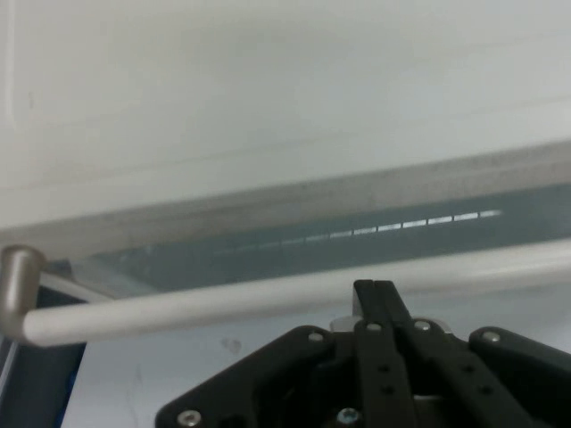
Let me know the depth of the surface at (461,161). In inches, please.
Roughly 9.8 inches from the viewpoint.
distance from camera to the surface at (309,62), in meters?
Approximately 0.274 meters.
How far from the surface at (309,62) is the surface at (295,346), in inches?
7.1 inches or so.
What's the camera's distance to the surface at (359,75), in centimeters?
I'd estimate 26.7 centimeters.
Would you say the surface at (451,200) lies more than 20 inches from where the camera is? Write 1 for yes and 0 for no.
0
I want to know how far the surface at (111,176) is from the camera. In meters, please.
Somewhere near 0.269 meters.
